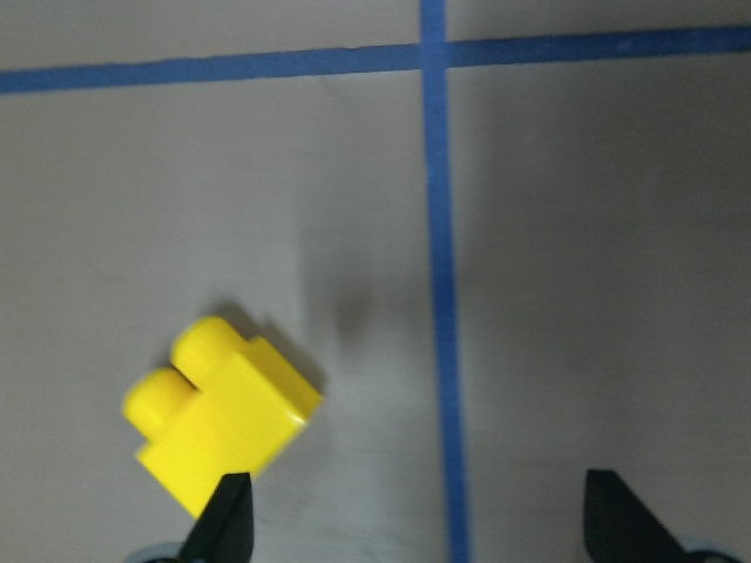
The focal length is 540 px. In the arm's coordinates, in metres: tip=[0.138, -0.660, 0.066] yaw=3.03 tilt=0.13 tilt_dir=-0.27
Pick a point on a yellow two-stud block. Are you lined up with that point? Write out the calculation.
Yellow two-stud block: at (215, 415)
Where the gripper would land: (428, 408)
Error right in the image ≈ -0.081 m
Error up in the image ≈ 0.003 m
Image right, in the arm's axes = (cos(yaw), sin(yaw)) = (cos(3.03), sin(3.03)) = (-0.994, 0.111)
Image up, in the arm's axes = (-sin(yaw), cos(yaw)) = (-0.111, -0.994)
Move = error right × image right + error up × image up = -0.081 × (-0.994, 0.111) + 0.003 × (-0.111, -0.994) = (0.080, -0.012) m
Target = tip + move = (0.138, -0.660) + (0.080, -0.012) = (0.218, -0.672) m
Length of the move = √(0.080² + (-0.012)²) = 0.081 m
Lined up (within 0.02 m)? 0.081 ≥ 0.02, so no
